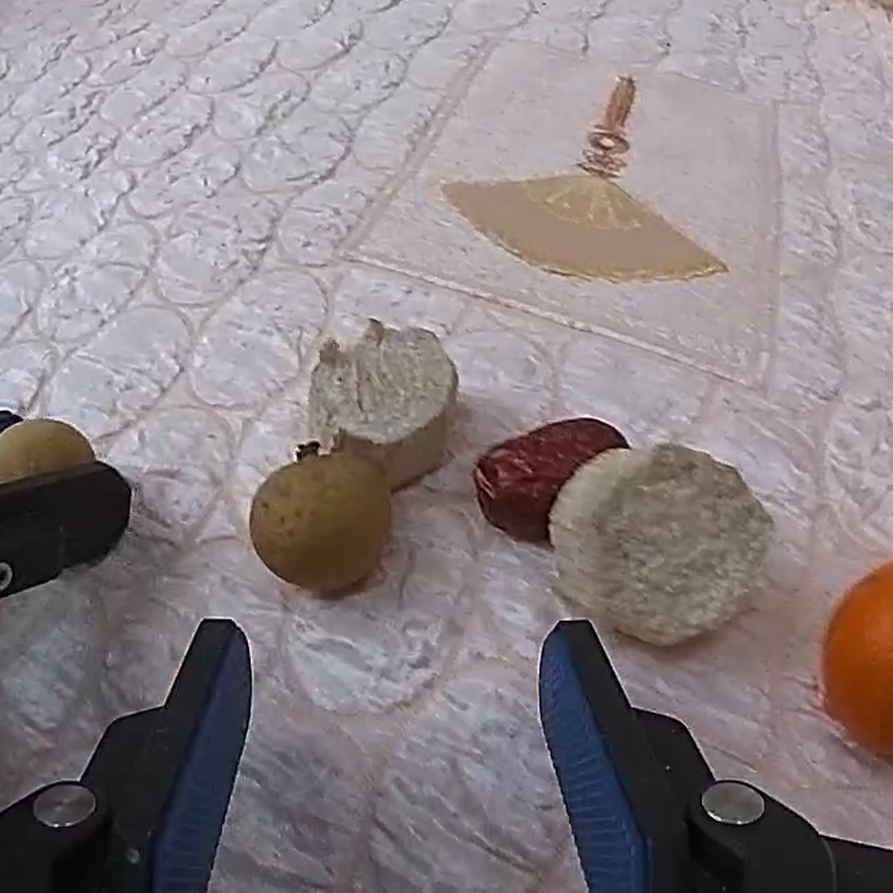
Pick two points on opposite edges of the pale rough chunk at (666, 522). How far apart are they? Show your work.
Actual size ~ 3.0 cm
Edges: (620, 628), (698, 451)
Size in pixels = sqrt((698 - 620)**2 + (628 - 451)**2) = 193 px
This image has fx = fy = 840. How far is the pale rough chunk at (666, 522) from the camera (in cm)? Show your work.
Depth = focal length * actual size / size in pixels = 840 * 3.0 / 193 = 13.1 cm
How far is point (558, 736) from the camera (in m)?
0.106
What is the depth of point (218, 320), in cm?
19.6
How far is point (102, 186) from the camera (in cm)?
24.1
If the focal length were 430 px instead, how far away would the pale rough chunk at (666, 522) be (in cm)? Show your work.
Depth = focal length * actual size / size in pixels = 430 * 3.0 / 193 = 6.7 cm
